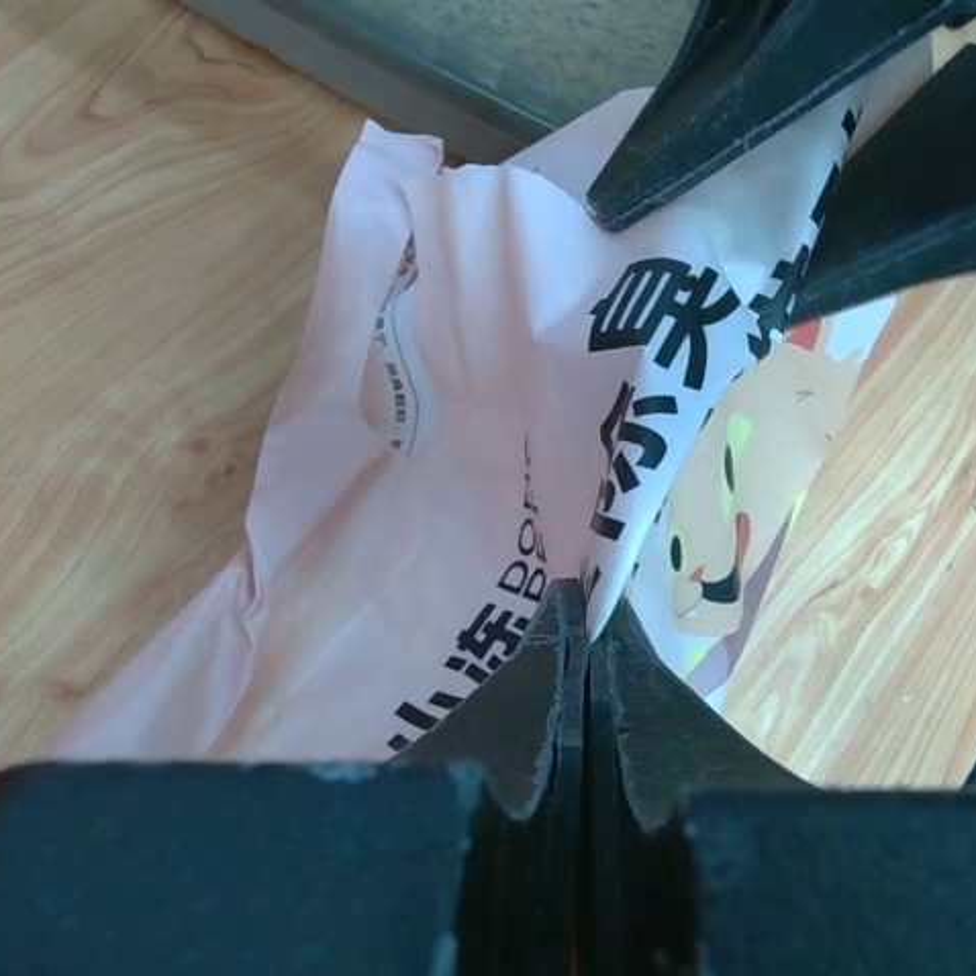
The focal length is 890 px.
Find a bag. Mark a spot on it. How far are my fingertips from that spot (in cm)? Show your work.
Where the fingertips would meet: at (587, 602), depth ≈ 14.9 cm
Bag: at (552, 413), depth ≈ 14.3 cm
Forward = object depth - fingertip depth = 14.3 - 14.9 = -0.6 cm
Right of the fingertips ≈ -0.6 cm
Down from the fingertips ≈ -3.1 cm
Straight-line distance = sqrt(forward^2 + right^2 + down^2) = sqrt((-0.6)^2 + (-0.6)^2 + (-3.1)^2) = 3.2 cm
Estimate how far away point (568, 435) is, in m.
0.139
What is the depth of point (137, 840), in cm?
3.2
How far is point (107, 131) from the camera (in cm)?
27.3
